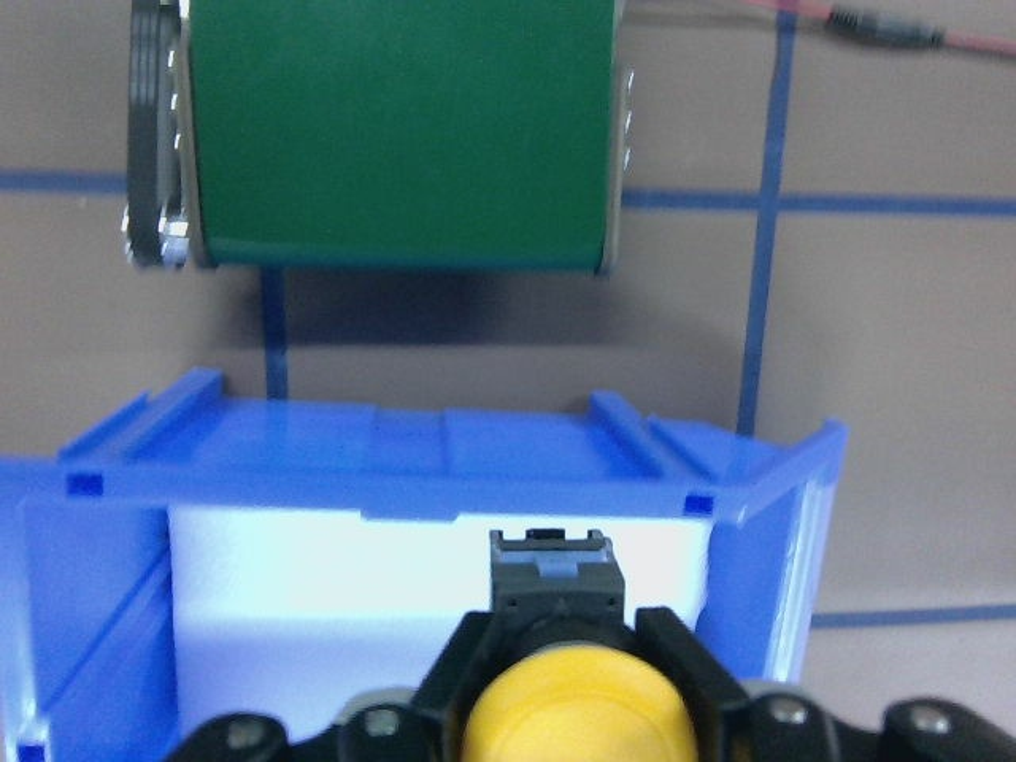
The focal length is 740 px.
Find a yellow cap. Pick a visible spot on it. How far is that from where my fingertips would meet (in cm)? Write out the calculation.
Where the fingertips would meet: pixel (565, 646), depth ≈ 16.0 cm
Yellow cap: pixel (573, 702), depth ≈ 11.6 cm
Ahead = object depth − fingertip depth = 11.6 − 16.0 = -4.4 cm
Right of the fingertips ≈ -0.2 cm
Down from the fingertips ≈ -0.7 cm
Distance = √(ahead² + right² + down²) = √((-4.4)² + (-0.2)² + (-0.7)²) = 4.5 cm
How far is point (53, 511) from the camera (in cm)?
24.3
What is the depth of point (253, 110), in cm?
26.0
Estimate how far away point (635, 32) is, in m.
0.34
